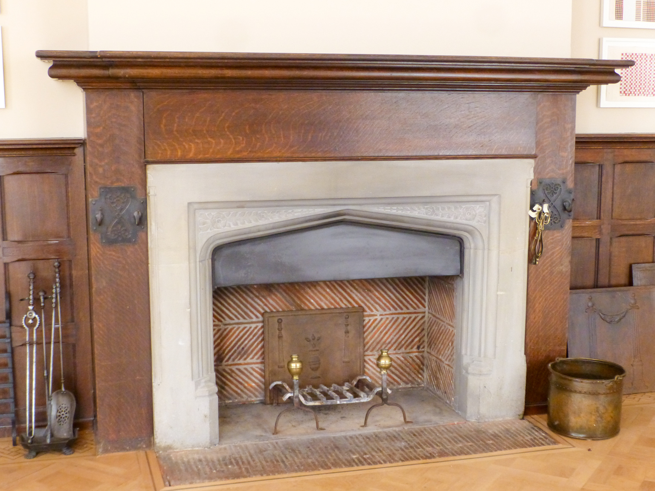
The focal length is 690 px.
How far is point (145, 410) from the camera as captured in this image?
358 cm

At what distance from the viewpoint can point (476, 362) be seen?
3.96 m

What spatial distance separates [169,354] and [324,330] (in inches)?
42.4

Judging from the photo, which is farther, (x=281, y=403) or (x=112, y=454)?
(x=281, y=403)

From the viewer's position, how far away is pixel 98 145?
10.9 feet

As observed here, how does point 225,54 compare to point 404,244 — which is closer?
point 225,54

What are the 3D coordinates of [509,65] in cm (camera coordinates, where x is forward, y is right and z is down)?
(352, 93, -91)

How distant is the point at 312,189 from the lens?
358 centimetres

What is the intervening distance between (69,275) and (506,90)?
2.57 meters

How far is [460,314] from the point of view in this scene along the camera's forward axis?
402cm

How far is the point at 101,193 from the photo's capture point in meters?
3.36

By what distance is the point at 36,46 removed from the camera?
356cm

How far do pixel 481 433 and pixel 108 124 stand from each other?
2560 millimetres

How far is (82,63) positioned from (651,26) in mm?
3397

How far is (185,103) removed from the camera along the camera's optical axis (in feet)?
11.1

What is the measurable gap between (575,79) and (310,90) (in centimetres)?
142

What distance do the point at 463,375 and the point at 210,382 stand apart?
1.44 m

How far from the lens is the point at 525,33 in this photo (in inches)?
148

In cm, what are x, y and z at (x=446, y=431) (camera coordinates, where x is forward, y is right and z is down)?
(385, 66, 104)

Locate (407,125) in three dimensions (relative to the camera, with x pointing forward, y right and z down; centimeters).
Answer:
(363, 42, -63)
